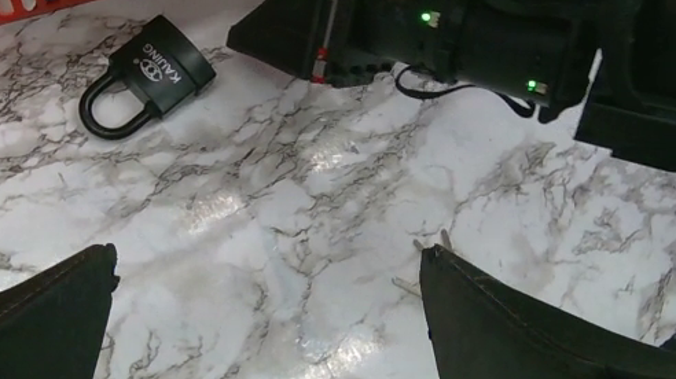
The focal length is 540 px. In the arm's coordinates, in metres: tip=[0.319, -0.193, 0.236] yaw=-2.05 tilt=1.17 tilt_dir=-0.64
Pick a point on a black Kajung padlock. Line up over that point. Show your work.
Black Kajung padlock: at (158, 65)
Going straight down, the gripper lands at: (166, 307)
Gap right in the image ≈ -0.018 m
Gap up in the image ≈ 0.153 m
Image right, in the arm's axes = (cos(yaw), sin(yaw)) = (cos(-2.05), sin(-2.05)) = (-0.461, -0.887)
Image up, in the arm's axes = (-sin(yaw), cos(yaw)) = (0.887, -0.461)
Move = gap right × image right + gap up × image up = -0.018 × (-0.461, -0.887) + 0.153 × (0.887, -0.461) = (0.144, -0.055) m
Target = tip + move = (0.319, -0.193) + (0.144, -0.055) = (0.463, -0.248) m
Distance to move = √(0.144² + (-0.055)²) = 0.154 m
Already lined up (within 0.02 m)? 0.154 ≥ 0.02, so no
